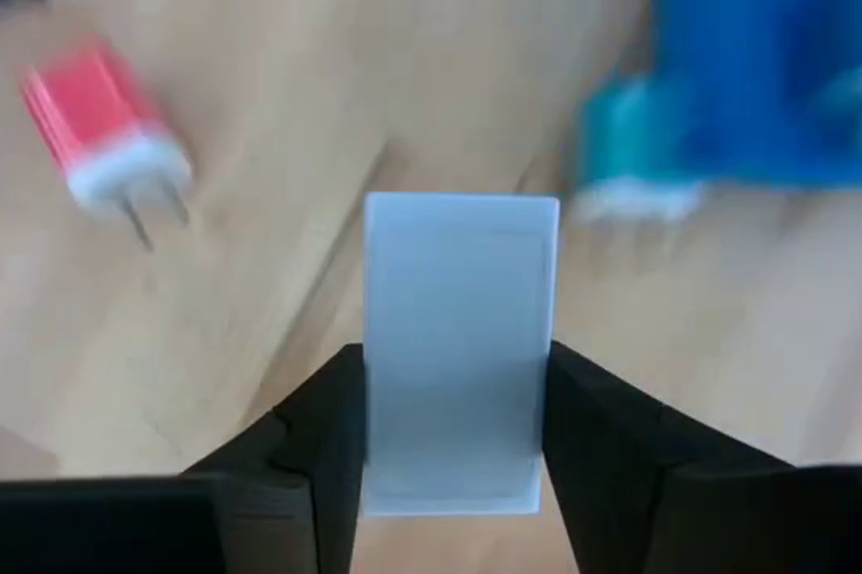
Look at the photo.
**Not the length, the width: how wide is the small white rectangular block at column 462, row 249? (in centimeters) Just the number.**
3.3

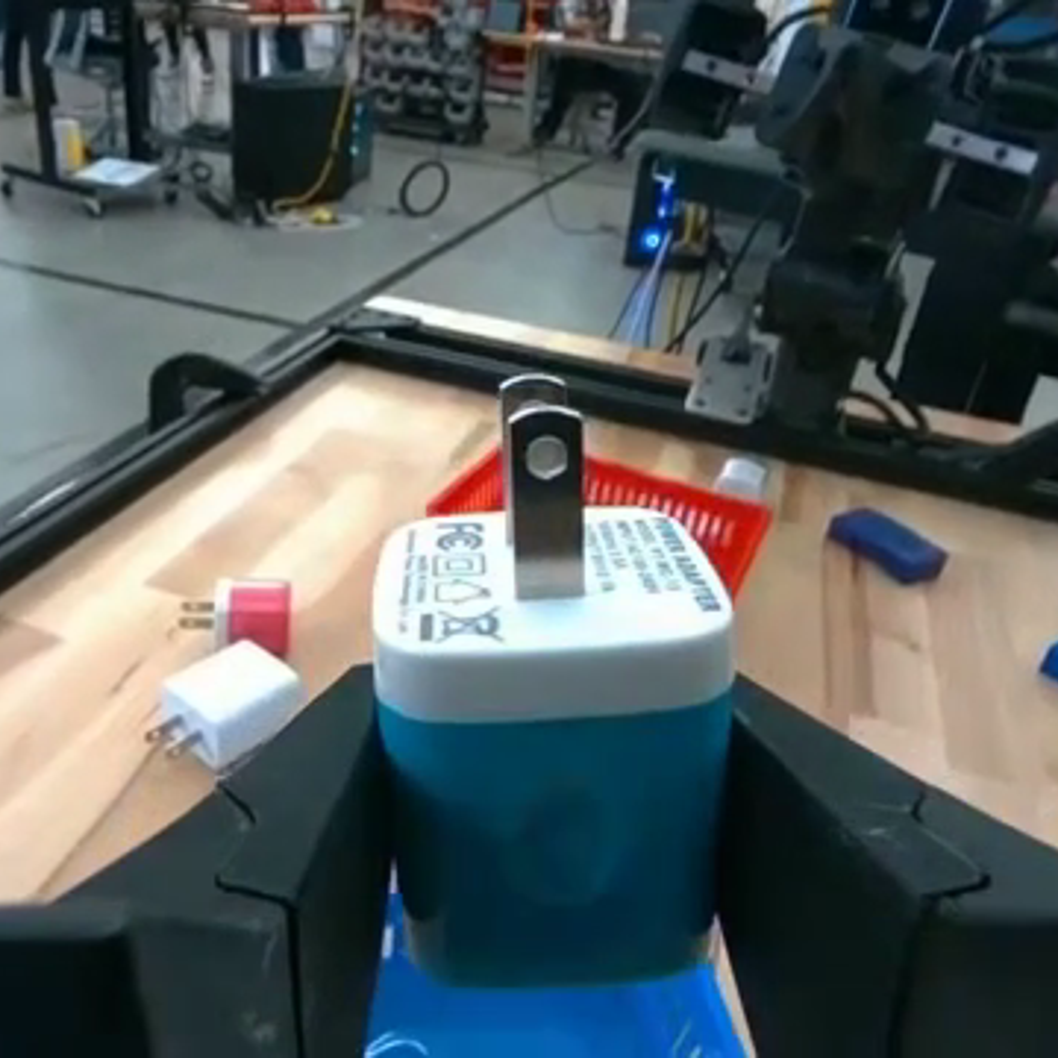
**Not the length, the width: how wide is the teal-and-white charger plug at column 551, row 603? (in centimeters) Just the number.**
3.2

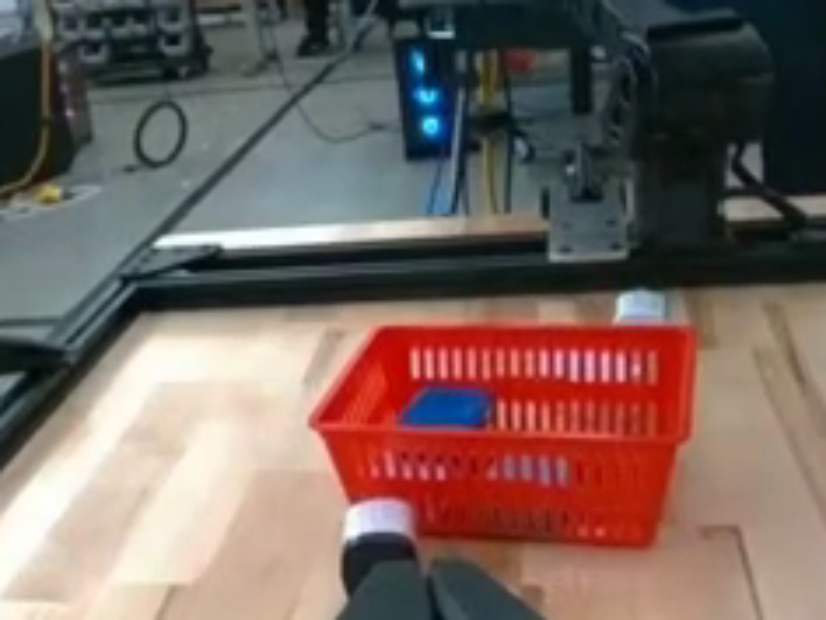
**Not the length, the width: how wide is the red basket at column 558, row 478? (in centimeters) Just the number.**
14.3

